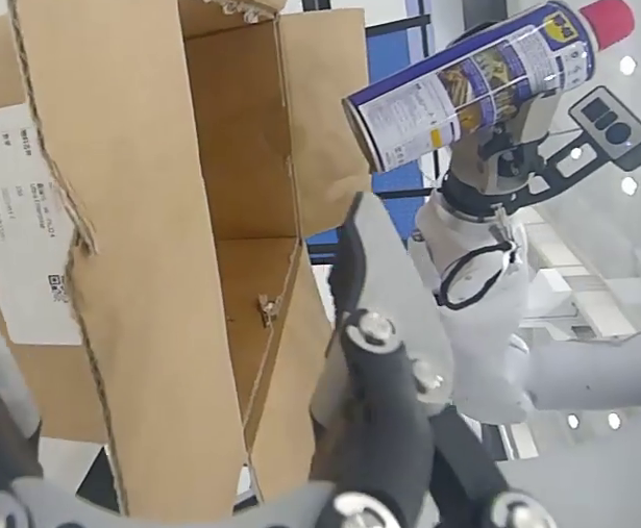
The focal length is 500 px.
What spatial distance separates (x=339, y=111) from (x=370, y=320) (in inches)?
15.46

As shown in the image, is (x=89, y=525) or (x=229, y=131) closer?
(x=89, y=525)

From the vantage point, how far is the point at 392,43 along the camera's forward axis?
2.98 metres

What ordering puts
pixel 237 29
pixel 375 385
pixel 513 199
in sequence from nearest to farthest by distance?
pixel 375 385, pixel 237 29, pixel 513 199

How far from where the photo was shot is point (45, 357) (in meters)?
0.23

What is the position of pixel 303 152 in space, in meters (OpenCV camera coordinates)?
(-0.013, -0.101, 0.462)

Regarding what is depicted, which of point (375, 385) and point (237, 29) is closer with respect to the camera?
point (375, 385)

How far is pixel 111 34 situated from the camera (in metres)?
0.12

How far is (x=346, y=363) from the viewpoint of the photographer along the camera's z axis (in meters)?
0.09

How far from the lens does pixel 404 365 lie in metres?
0.10

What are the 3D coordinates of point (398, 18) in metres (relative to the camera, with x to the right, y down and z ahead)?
(0.466, -1.410, 2.926)

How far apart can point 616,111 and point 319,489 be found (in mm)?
479

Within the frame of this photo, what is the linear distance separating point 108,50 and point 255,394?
0.22 m

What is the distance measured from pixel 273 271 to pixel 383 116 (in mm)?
160

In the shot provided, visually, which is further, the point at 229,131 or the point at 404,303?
the point at 229,131

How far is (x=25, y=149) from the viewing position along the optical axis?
0.19 metres

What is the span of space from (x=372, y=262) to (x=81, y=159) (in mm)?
73

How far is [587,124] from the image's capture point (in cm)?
46.8

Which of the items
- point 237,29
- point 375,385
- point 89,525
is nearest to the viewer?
point 89,525

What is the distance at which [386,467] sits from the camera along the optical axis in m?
0.08

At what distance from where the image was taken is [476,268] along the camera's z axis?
53.6 cm

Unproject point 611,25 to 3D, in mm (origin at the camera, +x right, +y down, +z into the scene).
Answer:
(195, -161, 371)

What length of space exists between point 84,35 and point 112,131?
2.7cm
